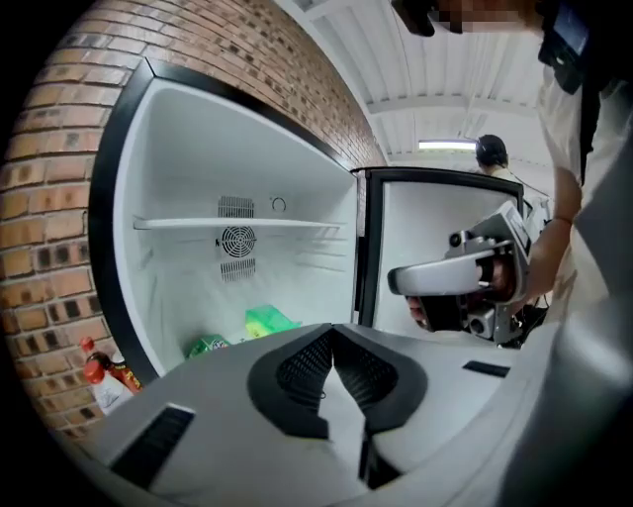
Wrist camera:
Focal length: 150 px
The distance from the camera to the spot at (359,178) comes out to 0.325 m.
The spot at (300,258) sits 0.441 m from the camera.
The distance between the lens and the spot at (222,292) is 0.297 m.
Seen from the camera, the spot at (374,309) lies at a depth of 0.344 m.
